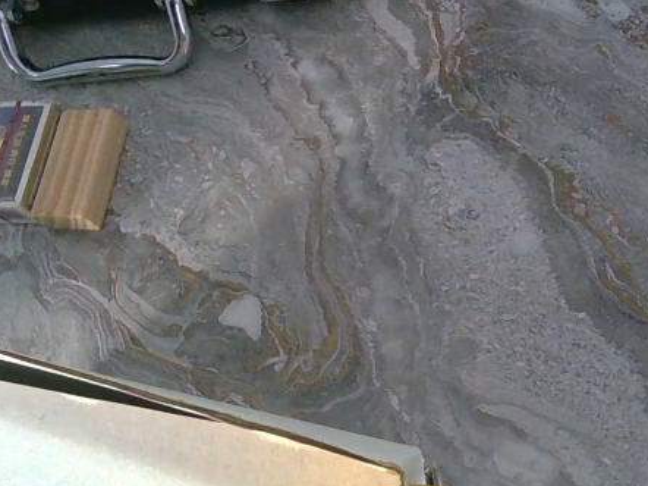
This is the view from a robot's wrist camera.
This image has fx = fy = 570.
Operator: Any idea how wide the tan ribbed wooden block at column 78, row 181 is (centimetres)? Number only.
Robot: 3.3
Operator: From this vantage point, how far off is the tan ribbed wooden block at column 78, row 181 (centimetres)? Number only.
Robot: 27.0
